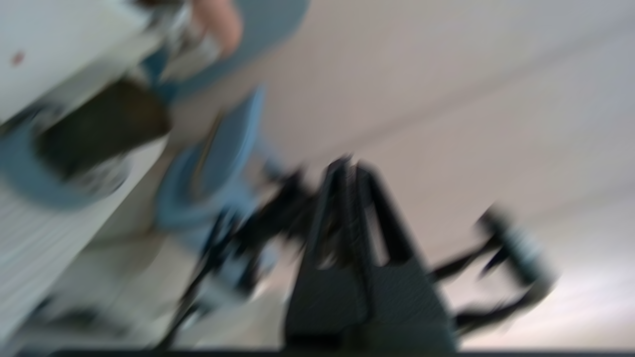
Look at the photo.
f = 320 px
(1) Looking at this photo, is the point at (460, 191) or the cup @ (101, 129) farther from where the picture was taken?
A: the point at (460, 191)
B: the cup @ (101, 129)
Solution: A
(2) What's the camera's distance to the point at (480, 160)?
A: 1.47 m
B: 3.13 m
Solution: A
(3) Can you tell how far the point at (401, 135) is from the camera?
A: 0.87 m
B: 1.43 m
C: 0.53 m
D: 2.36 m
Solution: B
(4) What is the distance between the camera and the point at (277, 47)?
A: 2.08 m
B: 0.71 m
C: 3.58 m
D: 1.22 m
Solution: D
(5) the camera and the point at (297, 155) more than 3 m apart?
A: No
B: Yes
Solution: A
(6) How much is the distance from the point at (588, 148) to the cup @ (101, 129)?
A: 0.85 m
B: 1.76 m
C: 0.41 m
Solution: B
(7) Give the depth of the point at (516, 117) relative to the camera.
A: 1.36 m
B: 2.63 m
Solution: A
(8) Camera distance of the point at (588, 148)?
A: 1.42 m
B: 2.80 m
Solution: A
